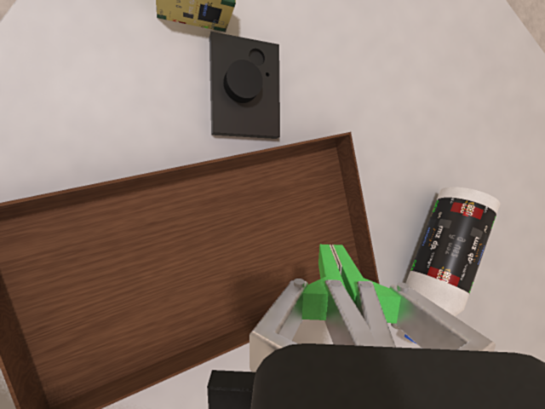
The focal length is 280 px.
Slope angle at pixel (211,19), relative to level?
90 deg.
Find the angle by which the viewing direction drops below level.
69 deg.
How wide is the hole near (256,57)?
18 mm.
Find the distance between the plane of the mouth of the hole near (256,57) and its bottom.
5 mm.
